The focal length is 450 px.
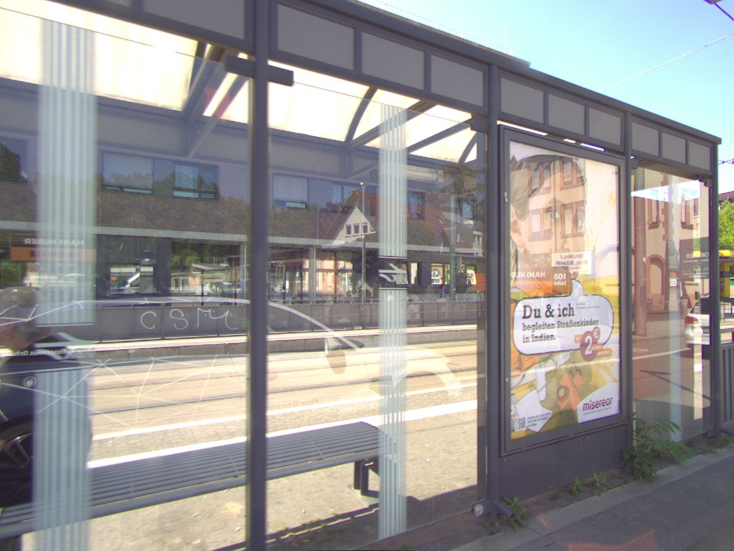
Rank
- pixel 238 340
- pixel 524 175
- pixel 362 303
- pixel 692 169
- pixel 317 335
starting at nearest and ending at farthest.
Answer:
pixel 524 175
pixel 692 169
pixel 238 340
pixel 317 335
pixel 362 303

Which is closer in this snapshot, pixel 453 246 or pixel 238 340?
pixel 238 340

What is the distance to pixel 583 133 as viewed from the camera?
3042mm

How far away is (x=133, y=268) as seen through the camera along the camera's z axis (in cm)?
2045

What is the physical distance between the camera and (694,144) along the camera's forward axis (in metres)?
3.98

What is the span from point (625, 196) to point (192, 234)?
20.8 meters

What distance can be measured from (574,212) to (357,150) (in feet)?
6.91

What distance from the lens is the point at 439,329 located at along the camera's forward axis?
13.8 metres

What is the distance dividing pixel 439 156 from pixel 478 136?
84.2 inches

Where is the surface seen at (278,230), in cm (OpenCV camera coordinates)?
(-463, -225, 2349)

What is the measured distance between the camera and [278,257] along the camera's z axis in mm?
25661

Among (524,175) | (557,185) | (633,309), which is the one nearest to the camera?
(524,175)

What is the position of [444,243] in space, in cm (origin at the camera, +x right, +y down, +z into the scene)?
(493, -200, 2904)

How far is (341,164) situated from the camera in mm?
4038

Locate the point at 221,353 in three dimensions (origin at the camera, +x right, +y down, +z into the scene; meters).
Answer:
(-3.31, 1.71, 10.24)

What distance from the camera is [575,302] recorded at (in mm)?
3042

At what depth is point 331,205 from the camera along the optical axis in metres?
25.5

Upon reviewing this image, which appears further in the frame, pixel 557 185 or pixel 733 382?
pixel 733 382

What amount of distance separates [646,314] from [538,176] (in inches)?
64.0

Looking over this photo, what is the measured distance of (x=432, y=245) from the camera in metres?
28.6

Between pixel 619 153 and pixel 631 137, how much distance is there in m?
0.32

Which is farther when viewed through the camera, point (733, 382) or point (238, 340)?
point (238, 340)

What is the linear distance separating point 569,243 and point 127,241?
2087 centimetres
